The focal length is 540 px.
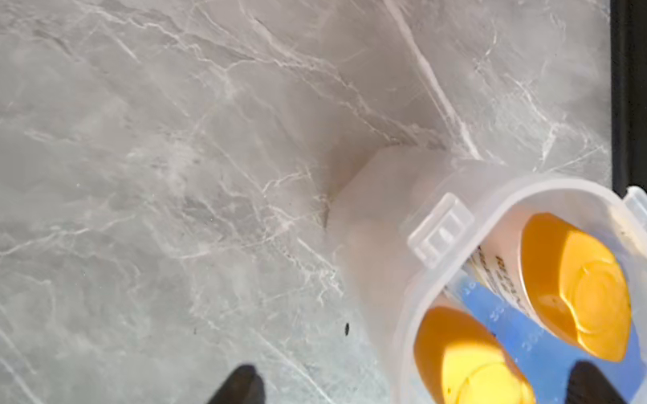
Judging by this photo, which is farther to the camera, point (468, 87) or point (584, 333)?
point (468, 87)

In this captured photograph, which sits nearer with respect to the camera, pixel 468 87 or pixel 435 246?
pixel 435 246

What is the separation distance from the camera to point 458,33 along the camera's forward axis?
0.254 metres

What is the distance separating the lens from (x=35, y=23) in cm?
23.1

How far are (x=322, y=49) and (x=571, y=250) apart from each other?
146 mm

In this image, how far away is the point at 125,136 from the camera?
0.798 feet

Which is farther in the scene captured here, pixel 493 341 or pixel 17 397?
pixel 17 397

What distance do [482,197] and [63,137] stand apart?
0.602ft

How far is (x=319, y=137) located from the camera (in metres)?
0.254

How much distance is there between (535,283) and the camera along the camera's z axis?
15.7 cm

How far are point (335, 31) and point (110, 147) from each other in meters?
0.105

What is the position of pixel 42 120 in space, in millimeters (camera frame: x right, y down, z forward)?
(-110, -33, 238)

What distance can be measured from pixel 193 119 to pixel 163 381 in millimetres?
105

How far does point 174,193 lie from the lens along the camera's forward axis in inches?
9.84

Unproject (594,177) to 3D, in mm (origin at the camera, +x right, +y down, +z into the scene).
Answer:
(148, -11, 278)

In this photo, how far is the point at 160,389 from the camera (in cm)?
26.4

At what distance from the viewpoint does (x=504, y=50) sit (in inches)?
10.18

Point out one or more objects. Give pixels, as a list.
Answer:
- open clear cup (548, 323)
